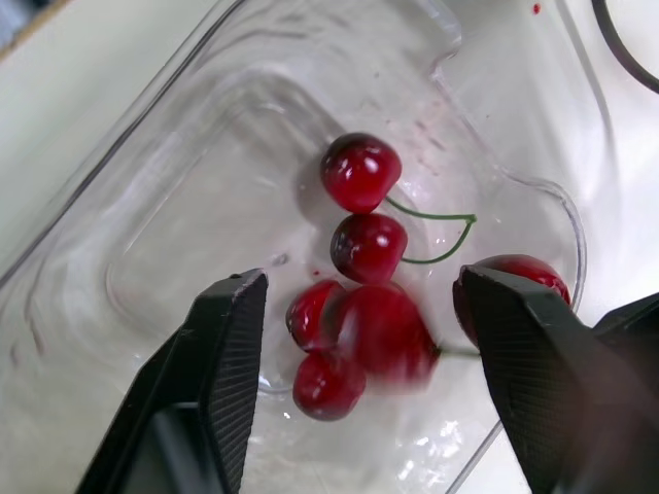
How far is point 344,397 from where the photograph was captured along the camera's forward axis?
170 millimetres

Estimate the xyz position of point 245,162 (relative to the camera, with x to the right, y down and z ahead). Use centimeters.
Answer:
(-3.2, -3.2, 15.8)

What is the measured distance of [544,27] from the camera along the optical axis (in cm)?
19.8

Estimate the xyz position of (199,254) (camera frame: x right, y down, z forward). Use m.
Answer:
(-0.050, 0.003, 0.159)

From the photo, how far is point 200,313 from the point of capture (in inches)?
2.90

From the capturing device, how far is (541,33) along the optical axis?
0.649 ft

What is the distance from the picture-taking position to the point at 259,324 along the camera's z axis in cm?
9.7

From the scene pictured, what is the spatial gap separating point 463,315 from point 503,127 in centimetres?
13.0

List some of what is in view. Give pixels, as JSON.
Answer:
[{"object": "cherries", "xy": [386, 333]}, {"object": "clear bowl", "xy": [155, 206]}]

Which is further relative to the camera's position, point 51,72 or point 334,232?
point 334,232

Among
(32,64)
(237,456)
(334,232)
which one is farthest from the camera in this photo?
(334,232)

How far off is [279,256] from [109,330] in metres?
0.070

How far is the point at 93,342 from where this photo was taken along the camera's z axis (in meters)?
0.150

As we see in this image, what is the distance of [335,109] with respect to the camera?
0.549 ft

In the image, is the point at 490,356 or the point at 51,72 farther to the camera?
the point at 51,72

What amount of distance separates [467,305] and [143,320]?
0.391ft

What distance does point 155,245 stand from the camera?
0.500 feet
